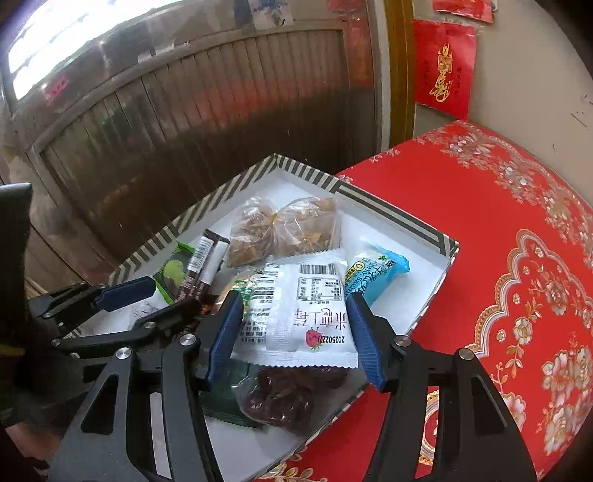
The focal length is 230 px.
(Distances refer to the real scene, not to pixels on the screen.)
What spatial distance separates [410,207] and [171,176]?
364 millimetres

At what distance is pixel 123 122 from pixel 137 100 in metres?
0.04

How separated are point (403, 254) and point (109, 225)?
1.456 ft

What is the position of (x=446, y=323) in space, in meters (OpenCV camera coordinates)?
(0.119, 0.063, 0.140)

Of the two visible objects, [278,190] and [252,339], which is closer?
[252,339]

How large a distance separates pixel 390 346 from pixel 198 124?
1.270 feet

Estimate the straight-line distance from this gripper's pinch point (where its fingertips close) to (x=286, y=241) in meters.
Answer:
0.06

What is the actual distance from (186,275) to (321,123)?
43.1cm

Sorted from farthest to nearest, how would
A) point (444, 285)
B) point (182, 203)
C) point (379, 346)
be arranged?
point (182, 203) > point (444, 285) > point (379, 346)

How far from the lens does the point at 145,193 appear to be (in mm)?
327

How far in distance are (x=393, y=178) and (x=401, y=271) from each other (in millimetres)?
147

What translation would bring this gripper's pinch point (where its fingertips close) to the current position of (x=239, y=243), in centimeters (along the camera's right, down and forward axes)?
(-4.7, -3.6, 6.3)

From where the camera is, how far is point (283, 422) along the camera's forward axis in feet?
0.32

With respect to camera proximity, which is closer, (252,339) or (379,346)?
(379,346)

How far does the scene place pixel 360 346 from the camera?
8.8cm

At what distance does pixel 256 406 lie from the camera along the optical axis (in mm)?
98

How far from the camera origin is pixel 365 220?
20.7 cm

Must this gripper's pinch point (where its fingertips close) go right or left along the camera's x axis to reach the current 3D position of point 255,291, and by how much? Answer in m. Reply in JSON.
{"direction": "left", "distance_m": 0.022}

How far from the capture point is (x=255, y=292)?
4.80 inches

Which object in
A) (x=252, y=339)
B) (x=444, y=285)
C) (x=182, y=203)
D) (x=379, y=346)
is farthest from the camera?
(x=182, y=203)

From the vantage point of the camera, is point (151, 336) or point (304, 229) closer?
point (151, 336)

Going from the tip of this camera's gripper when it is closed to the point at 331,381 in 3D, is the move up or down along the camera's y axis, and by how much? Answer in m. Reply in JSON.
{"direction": "down", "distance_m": 0.050}

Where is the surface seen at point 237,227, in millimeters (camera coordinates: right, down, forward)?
(-50, -14, 199)

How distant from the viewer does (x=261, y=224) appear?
7.55 inches

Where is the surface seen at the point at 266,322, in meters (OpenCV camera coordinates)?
(-0.014, 0.039, 0.108)

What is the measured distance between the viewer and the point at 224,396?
0.416 feet

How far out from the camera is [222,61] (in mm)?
266
